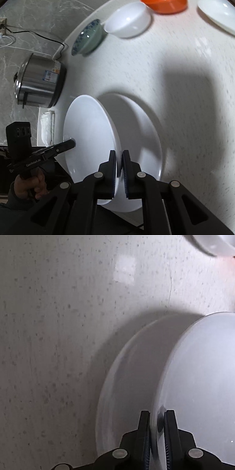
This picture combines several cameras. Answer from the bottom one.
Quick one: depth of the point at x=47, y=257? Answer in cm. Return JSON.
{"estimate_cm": 15.3}
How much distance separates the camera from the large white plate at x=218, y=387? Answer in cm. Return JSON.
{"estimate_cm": 15.2}
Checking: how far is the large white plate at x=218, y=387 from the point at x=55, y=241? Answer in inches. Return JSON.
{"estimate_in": 8.5}
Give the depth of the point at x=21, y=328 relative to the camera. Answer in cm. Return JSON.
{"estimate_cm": 12.6}
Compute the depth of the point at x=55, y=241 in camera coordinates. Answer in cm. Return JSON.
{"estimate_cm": 16.3}
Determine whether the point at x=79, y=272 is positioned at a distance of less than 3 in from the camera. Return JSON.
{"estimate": false}
